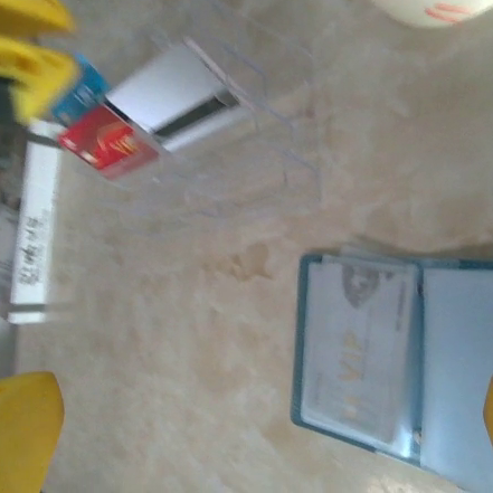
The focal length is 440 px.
end effector to the pale card marked VIP @ (359,348) axial (mm): 116
side shift to align with the pale card marked VIP @ (359,348) (mm): 47 right
